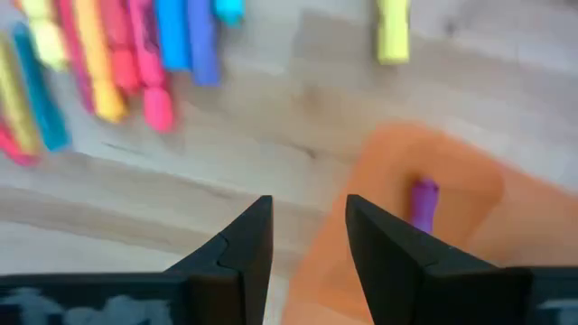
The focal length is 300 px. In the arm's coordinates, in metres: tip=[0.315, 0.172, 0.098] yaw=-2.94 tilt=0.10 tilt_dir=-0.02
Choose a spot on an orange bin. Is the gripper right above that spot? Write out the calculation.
Orange bin: pixel (507, 218)
Going straight down, the gripper lands at: (317, 138)
Error right in the picture ≈ 0.144 m
Error up in the picture ≈ -0.059 m
Picture right, in the arm's axes = (cos(yaw), sin(yaw)) = (cos(-2.94), sin(-2.94)) = (-0.980, -0.200)
Picture up, in the arm's axes = (-sin(yaw), cos(yaw)) = (0.200, -0.980)
Move = error right * picture right + error up * picture up = 0.144 * (-0.980, -0.200) + (-0.059) * (0.200, -0.980) = (-0.153, 0.029) m
Target = tip + move = (0.315, 0.172) + (-0.153, 0.029) = (0.162, 0.201) m
Distance to move = sqrt((-0.153)^2 + 0.029^2) = 0.156 m
Lined up (within 0.02 m)? 0.156 >= 0.02, so no
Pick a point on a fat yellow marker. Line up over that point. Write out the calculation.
Fat yellow marker: pixel (109, 103)
Going straight down, the gripper lands at: (317, 138)
Error right in the picture ≈ -0.137 m
Error up in the picture ≈ 0.026 m
Picture right, in the arm's axes = (cos(yaw), sin(yaw)) = (cos(-2.94), sin(-2.94)) = (-0.980, -0.200)
Picture up, in the arm's axes = (-sin(yaw), cos(yaw)) = (0.200, -0.980)
Move = error right * picture right + error up * picture up = -0.137 * (-0.980, -0.200) + 0.026 * (0.200, -0.980) = (0.139, 0.002) m
Target = tip + move = (0.315, 0.172) + (0.139, 0.002) = (0.454, 0.174) m
Distance to move = sqrt(0.139^2 + 0.002^2) = 0.139 m
Already lined up (within 0.02 m)? 0.139 >= 0.02, so no
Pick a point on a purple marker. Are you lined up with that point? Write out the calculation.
Purple marker: pixel (426, 190)
Going straight down, the gripper lands at: (317, 138)
Error right in the picture ≈ 0.080 m
Error up in the picture ≈ -0.036 m
Picture right, in the arm's axes = (cos(yaw), sin(yaw)) = (cos(-2.94), sin(-2.94)) = (-0.980, -0.200)
Picture up, in the arm's axes = (-sin(yaw), cos(yaw)) = (0.200, -0.980)
Move = error right * picture right + error up * picture up = 0.080 * (-0.980, -0.200) + (-0.036) * (0.200, -0.980) = (-0.086, 0.019) m
Target = tip + move = (0.315, 0.172) + (-0.086, 0.019) = (0.229, 0.191) m
Distance to move = sqrt((-0.086)^2 + 0.019^2) = 0.088 m
Lined up (within 0.02 m)? 0.088 >= 0.02, so no
